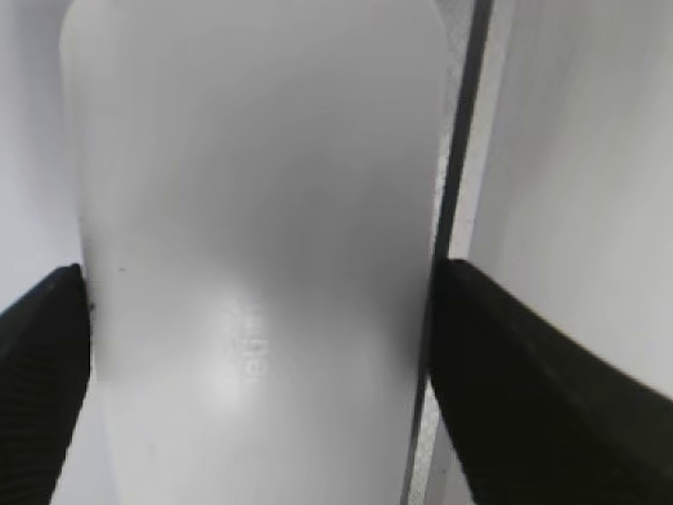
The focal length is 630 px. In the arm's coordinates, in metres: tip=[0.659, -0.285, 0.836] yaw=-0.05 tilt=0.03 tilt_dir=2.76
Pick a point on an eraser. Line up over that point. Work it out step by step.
Eraser: at (255, 210)
Where the gripper would land: (258, 304)
Offset right in the picture ~ 0.000 m
Offset up in the picture ~ 0.023 m
Picture right, in the arm's axes = (cos(yaw), sin(yaw)) = (cos(-0.05), sin(-0.05)) = (0.999, -0.050)
Picture up, in the arm's axes = (-sin(yaw), cos(yaw)) = (0.050, 0.999)
Move = offset right * picture right + offset up * picture up = 0.000 * (0.999, -0.050) + 0.023 * (0.050, 0.999) = (0.001, 0.023) m
Goal = tip + move = (0.659, -0.285) + (0.001, 0.023) = (0.660, -0.262) m
Distance to move = sqrt(0.001**2 + 0.023**2) = 0.023 m
Lined up already (within 0.02 m)? 0.023 >= 0.02, so no
